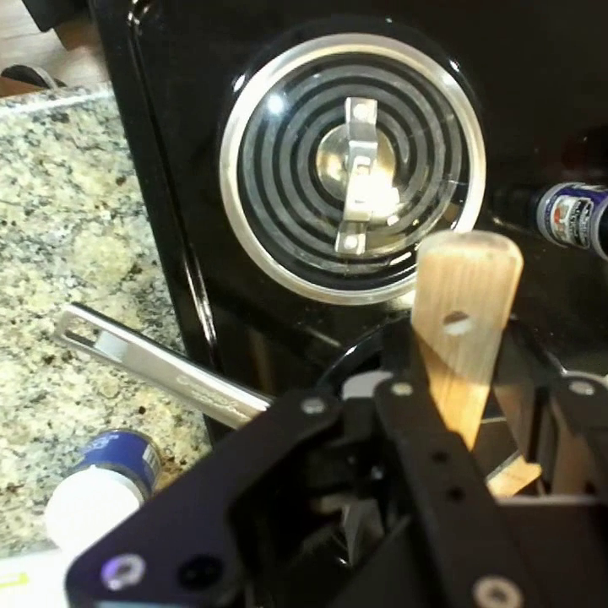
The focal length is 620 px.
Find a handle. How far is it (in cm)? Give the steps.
Pixel: (469, 264)
Endpoints: (411, 321), (499, 345)
Apparent span = sqrt((499 - 411)**2 + (345 - 321)**2) = 91 px
Real span ~ 2.3 cm
Depth = focal length * real span / apparent span = 620 * 2.3 / 91 = 15.7 cm
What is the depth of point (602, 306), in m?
0.496
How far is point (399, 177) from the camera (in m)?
0.424
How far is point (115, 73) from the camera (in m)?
0.393
